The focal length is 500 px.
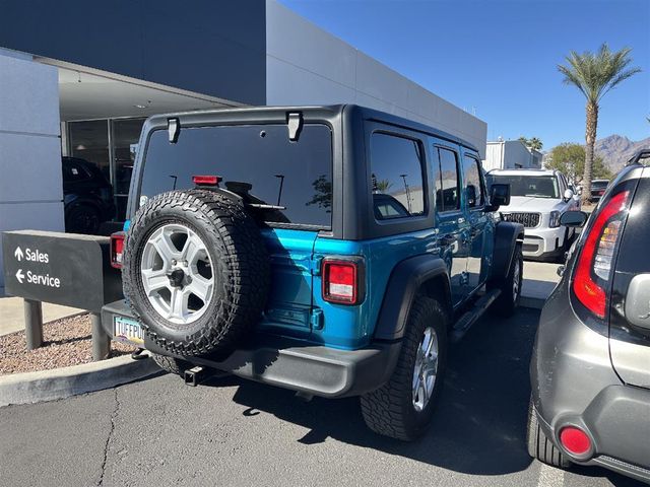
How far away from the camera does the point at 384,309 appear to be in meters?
2.80

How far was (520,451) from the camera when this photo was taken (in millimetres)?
3104

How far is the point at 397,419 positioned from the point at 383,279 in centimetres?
86

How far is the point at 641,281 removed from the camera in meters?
1.99

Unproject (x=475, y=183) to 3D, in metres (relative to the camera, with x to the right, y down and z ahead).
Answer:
(1.49, -0.60, 4.97)

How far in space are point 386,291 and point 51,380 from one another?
8.67 ft

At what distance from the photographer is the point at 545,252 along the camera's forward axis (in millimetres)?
9570

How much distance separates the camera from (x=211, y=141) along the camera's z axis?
321 cm

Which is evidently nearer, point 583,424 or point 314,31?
point 583,424

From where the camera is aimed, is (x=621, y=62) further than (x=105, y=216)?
Yes

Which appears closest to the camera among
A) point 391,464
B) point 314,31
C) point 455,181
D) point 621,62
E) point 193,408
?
point 391,464

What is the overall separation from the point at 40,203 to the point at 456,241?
625 cm

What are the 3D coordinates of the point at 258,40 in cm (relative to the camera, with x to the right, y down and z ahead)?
(-157, -480, 1184)

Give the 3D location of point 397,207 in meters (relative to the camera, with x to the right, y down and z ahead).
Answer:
(0.45, -0.22, 3.11)

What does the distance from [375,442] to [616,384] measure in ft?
5.34

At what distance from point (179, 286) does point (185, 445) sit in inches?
42.3

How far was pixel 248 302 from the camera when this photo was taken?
8.50 feet

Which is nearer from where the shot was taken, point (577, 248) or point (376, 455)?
point (577, 248)

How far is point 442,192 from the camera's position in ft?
12.8

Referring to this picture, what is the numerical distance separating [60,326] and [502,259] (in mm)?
4776

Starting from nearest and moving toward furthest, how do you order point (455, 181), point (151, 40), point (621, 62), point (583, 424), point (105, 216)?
point (583, 424)
point (455, 181)
point (151, 40)
point (105, 216)
point (621, 62)

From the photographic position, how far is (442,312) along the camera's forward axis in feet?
11.2

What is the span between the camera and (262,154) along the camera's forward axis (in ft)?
9.84
